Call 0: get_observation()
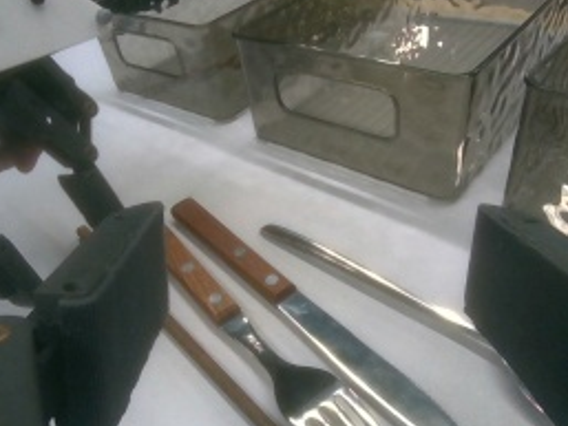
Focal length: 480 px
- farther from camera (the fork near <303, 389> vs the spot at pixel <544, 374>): The fork near <303, 389>.
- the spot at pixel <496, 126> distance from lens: 269 mm.
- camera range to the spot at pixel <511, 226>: 91 mm.
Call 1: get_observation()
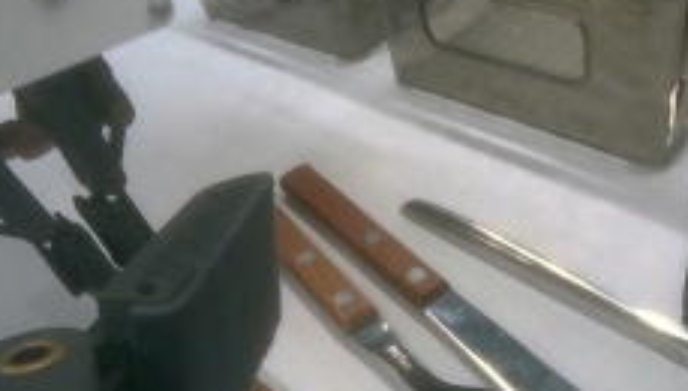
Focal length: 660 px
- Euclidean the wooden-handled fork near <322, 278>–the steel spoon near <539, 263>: 77 mm.
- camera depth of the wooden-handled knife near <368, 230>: 250 mm.
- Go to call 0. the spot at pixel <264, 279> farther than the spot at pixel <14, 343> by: 168 mm.
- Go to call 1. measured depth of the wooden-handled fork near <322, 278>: 236 mm.
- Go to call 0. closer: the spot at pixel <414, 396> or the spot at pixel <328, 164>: The spot at pixel <414, 396>.
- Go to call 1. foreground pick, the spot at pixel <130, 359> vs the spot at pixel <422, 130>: The spot at pixel <130, 359>.
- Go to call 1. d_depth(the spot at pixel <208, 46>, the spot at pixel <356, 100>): 85 mm.
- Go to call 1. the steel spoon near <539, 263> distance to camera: 228 mm.
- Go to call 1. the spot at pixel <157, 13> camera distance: 166 mm.
